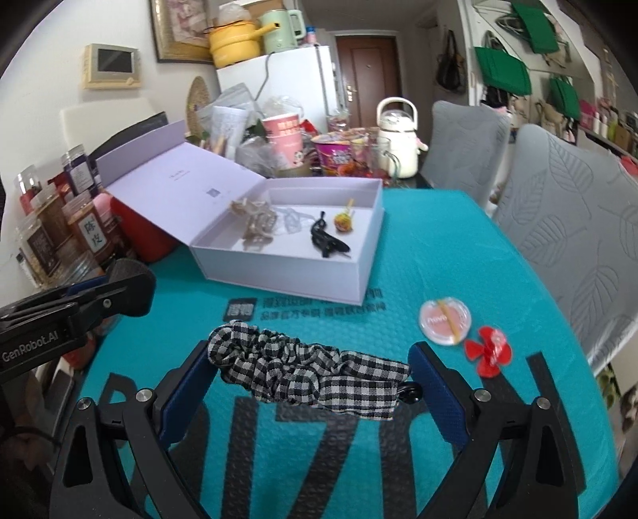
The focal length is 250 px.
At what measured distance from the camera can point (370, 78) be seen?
9.238ft

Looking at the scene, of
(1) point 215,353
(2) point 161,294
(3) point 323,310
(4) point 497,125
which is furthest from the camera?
(4) point 497,125

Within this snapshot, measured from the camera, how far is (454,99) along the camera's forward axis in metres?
1.53

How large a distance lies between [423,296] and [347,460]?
186mm

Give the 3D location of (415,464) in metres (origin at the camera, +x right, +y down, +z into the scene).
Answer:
(0.076, 0.143, 0.130)

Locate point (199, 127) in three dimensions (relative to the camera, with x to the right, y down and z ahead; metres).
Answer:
(-0.359, -0.452, 0.610)

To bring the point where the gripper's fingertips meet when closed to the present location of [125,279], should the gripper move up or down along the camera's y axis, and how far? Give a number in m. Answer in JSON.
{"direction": "up", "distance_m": 0.032}

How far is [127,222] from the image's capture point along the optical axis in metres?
0.34

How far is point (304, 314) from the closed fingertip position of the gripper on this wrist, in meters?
0.13

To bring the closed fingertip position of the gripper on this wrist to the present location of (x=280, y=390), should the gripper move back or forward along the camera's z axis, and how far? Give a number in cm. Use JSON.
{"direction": "back", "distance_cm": 3.7}

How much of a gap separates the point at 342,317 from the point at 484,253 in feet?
0.73

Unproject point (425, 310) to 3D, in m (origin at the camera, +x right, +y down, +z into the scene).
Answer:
(0.112, 0.038, 0.228)

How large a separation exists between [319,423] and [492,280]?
0.839 feet

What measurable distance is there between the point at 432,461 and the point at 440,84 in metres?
2.43

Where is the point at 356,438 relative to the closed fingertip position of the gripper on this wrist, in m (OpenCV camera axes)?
(0.031, 0.092, 0.027)

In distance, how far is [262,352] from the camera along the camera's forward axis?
0.338 feet

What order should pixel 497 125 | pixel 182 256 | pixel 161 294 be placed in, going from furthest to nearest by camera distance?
pixel 497 125 → pixel 182 256 → pixel 161 294

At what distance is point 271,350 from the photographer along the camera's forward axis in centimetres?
10.2

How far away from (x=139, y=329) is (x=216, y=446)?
20.8 centimetres

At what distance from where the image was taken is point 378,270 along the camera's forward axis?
297 millimetres

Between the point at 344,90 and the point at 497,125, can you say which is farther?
the point at 344,90

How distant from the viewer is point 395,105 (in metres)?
3.06

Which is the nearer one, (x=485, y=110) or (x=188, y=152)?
(x=188, y=152)

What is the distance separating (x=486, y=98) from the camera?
110.9 centimetres

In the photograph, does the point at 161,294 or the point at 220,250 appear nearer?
the point at 220,250

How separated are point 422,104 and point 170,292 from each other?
11.643ft

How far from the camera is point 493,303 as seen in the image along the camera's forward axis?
22.5 centimetres
